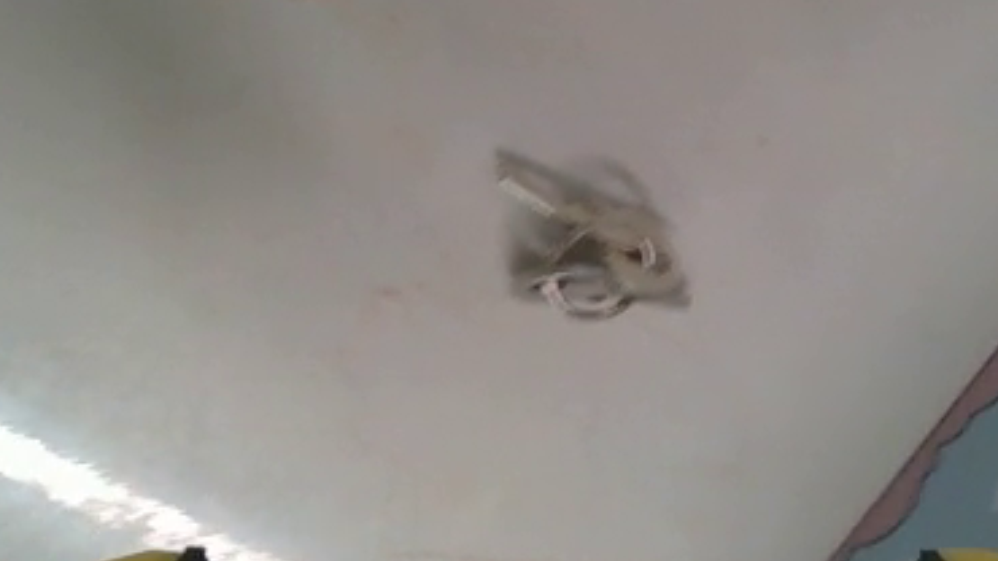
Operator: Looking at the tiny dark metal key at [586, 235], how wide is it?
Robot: Around 2.3 cm.
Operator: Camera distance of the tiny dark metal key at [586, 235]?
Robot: Around 15.1 cm.
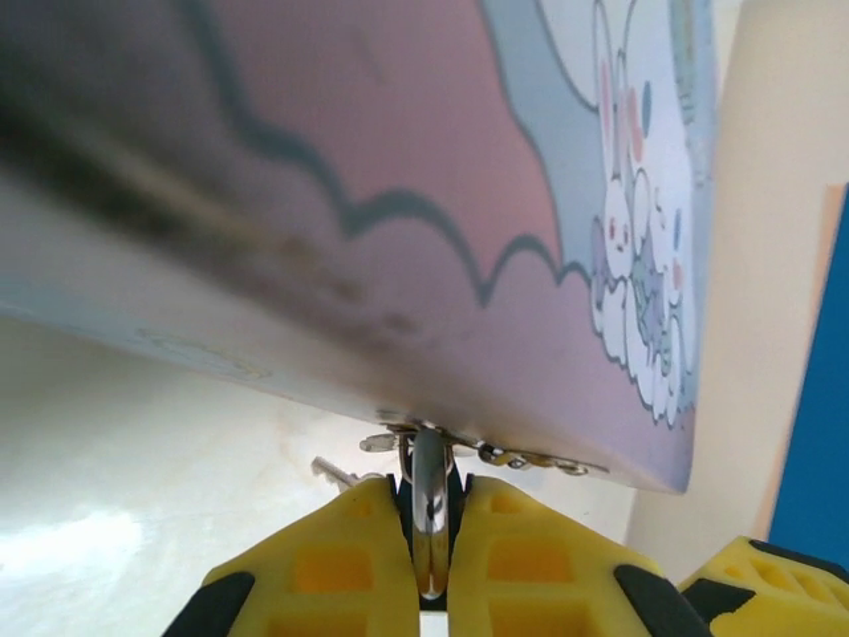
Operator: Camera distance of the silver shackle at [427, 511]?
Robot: Around 7.2 cm.
